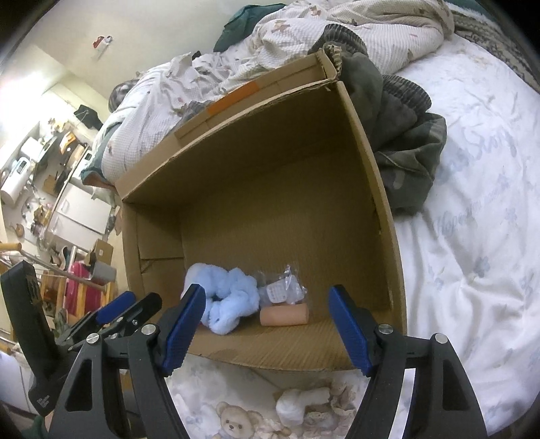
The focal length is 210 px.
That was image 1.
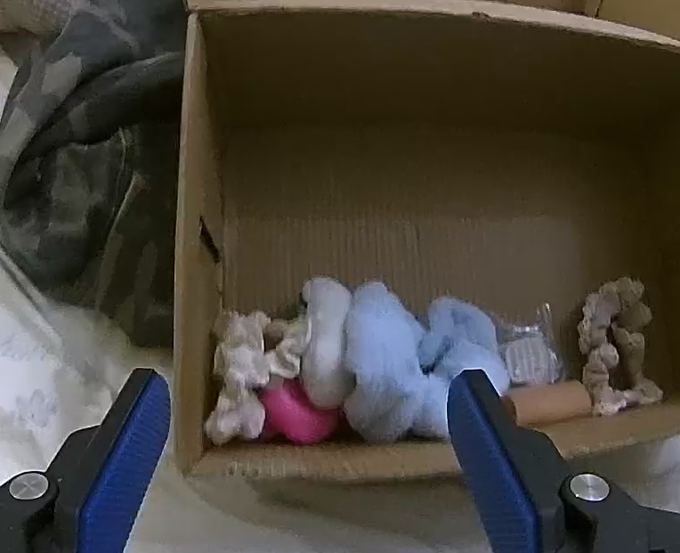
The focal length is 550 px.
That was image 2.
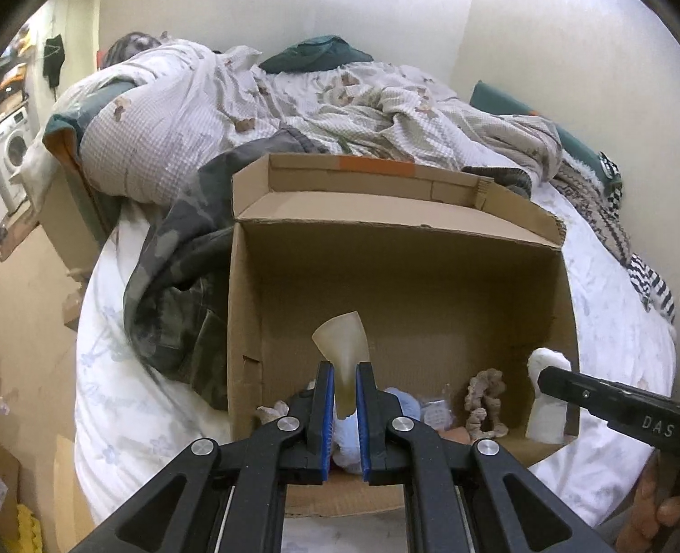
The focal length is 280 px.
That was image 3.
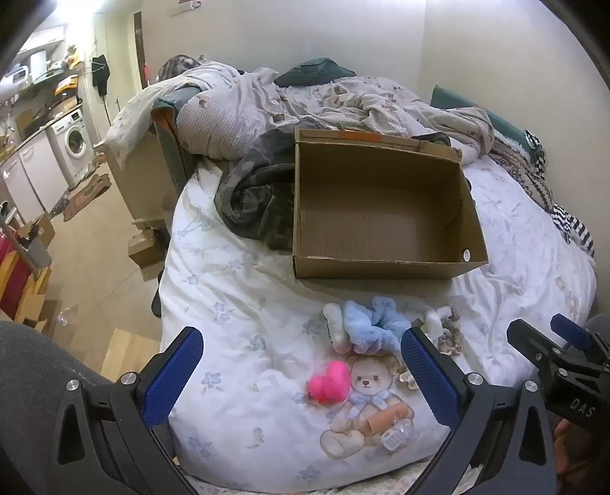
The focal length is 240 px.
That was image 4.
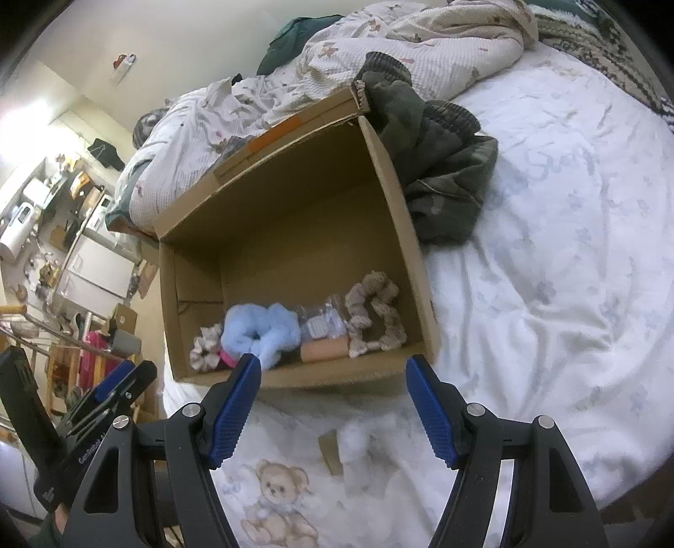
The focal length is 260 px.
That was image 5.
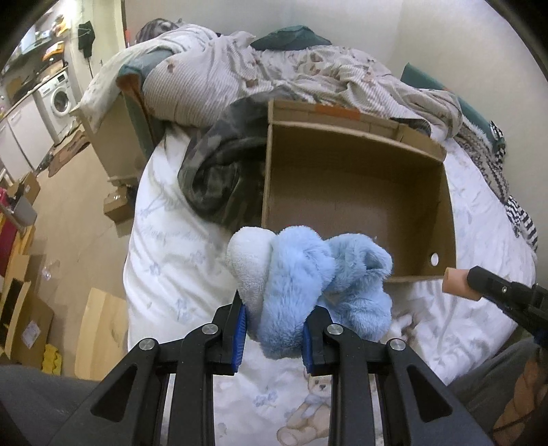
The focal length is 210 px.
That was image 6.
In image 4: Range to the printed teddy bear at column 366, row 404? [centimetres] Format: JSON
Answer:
{"answer_cm": 22.6}
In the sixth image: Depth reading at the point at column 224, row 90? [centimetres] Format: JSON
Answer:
{"answer_cm": 40.6}
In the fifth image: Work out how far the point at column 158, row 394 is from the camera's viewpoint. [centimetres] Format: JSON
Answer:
{"answer_cm": 117.8}
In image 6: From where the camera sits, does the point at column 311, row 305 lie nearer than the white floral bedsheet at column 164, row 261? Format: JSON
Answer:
{"answer": true}
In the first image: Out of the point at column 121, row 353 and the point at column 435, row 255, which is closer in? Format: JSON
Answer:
{"answer": "point at column 121, row 353"}
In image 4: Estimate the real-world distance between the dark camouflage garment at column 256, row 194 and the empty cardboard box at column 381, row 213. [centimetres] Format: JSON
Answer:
{"answer_cm": 22.3}
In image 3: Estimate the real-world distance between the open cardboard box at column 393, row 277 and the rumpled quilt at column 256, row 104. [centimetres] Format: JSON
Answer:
{"answer_cm": 57.8}
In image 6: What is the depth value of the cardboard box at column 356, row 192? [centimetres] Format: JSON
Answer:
{"answer_cm": 33.5}
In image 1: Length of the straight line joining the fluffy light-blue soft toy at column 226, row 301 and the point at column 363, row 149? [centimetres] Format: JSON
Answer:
{"answer_cm": 18.7}
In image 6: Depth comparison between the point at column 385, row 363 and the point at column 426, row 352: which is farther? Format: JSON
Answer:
{"answer": "point at column 426, row 352"}
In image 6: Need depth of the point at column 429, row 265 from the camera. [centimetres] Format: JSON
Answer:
{"answer_cm": 27.8}
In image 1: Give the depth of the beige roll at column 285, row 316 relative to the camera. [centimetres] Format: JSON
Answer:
{"answer_cm": 19.9}
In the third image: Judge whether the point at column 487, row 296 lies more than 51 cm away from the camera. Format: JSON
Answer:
{"answer": false}
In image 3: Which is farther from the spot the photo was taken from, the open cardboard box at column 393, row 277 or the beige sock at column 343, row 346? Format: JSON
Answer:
{"answer": "open cardboard box"}
